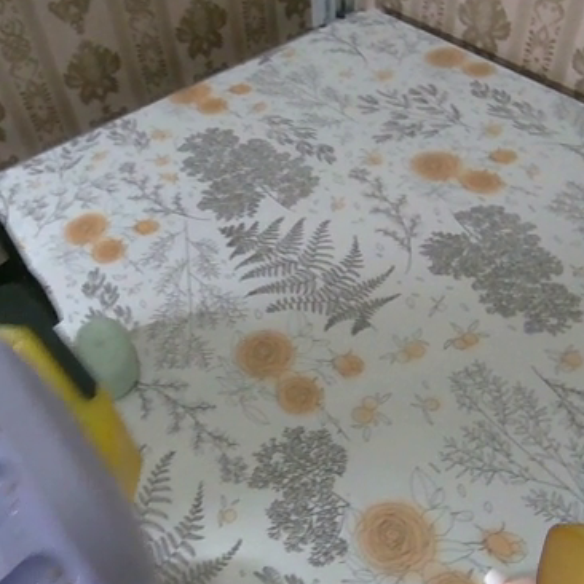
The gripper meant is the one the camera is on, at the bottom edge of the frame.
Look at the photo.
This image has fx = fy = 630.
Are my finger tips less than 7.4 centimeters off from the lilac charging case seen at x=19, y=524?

yes

